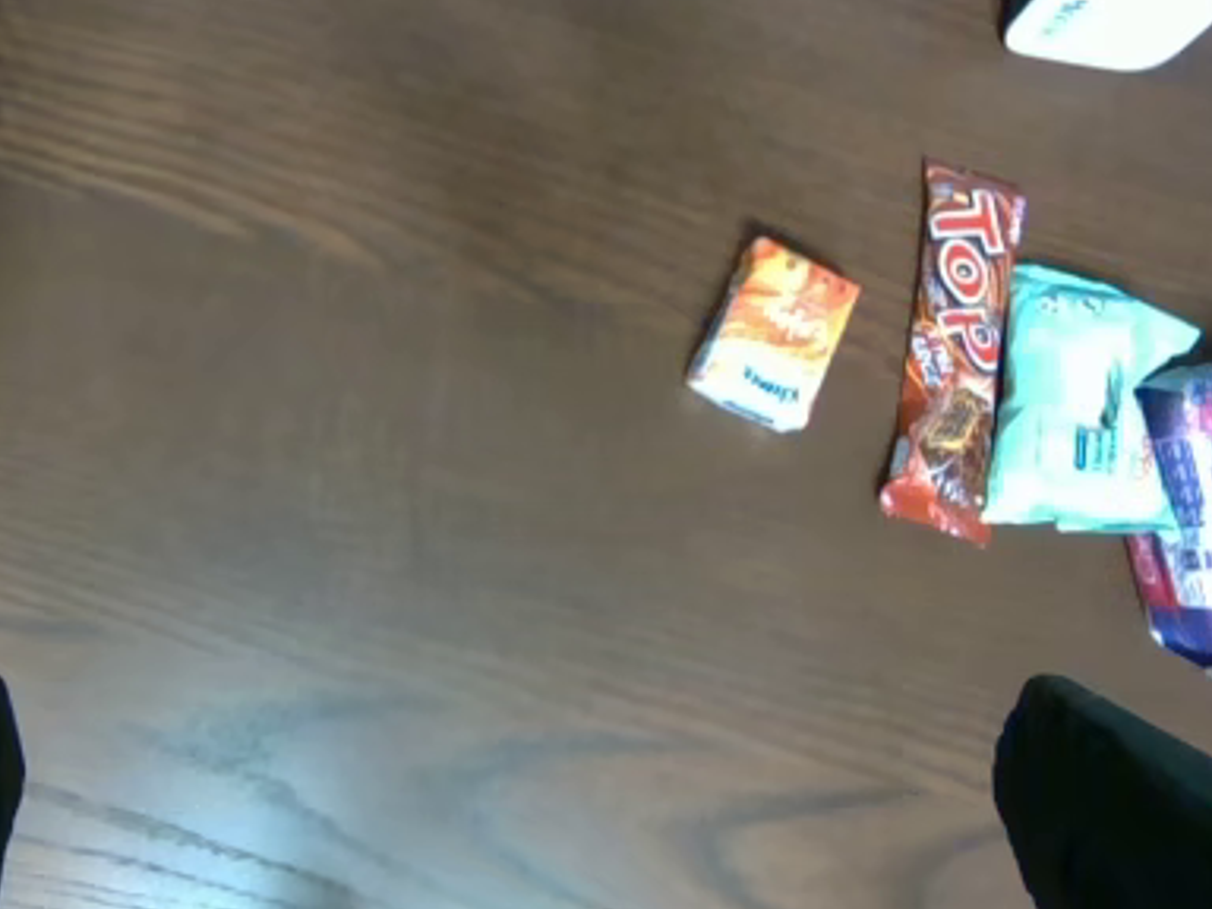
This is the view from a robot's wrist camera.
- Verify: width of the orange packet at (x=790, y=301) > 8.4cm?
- No.
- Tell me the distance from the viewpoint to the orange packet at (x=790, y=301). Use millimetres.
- 461mm.
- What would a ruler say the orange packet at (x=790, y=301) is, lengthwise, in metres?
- 0.08m.
